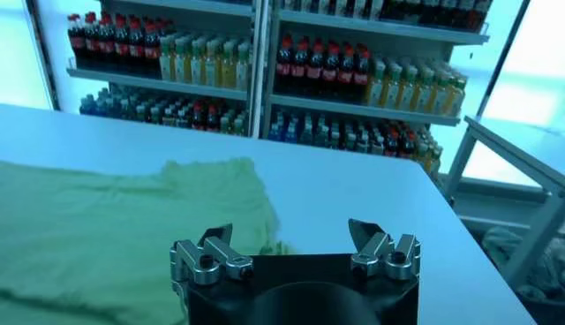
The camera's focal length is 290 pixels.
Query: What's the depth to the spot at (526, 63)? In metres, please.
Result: 1.90
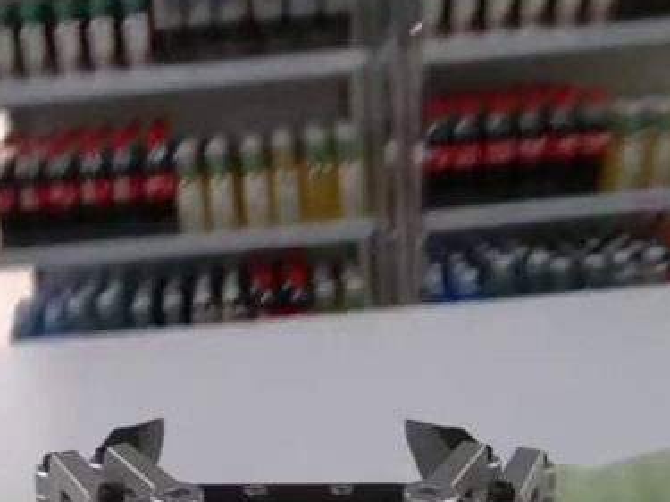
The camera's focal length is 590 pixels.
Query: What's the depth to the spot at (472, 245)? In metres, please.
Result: 1.56
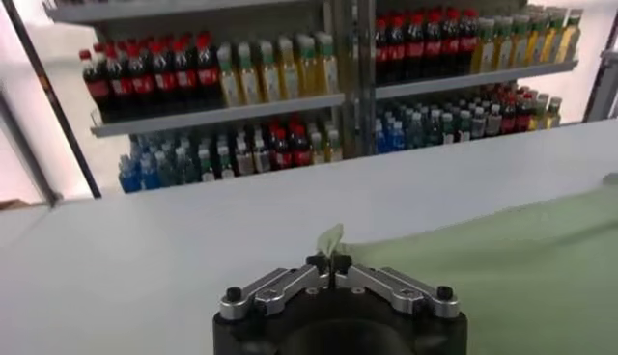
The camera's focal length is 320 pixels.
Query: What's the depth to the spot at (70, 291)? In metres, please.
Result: 0.31
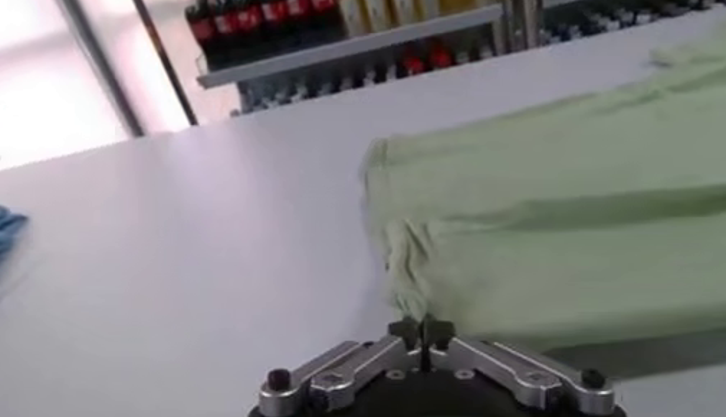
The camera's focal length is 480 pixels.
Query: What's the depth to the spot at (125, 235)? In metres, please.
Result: 0.49
